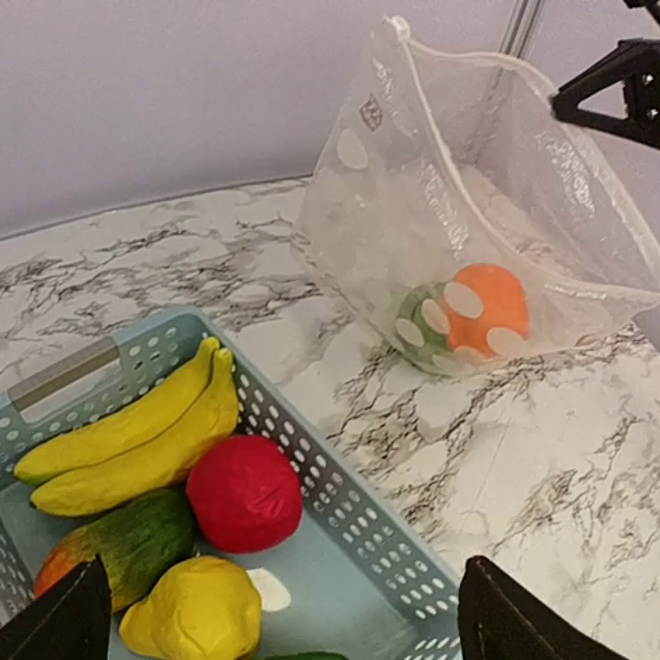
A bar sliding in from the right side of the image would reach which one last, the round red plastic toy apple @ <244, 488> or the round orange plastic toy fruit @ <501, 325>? The round red plastic toy apple
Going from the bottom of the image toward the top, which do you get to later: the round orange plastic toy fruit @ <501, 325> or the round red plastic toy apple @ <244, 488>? The round orange plastic toy fruit
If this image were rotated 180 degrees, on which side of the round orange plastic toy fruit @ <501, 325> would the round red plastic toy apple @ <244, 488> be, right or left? Right
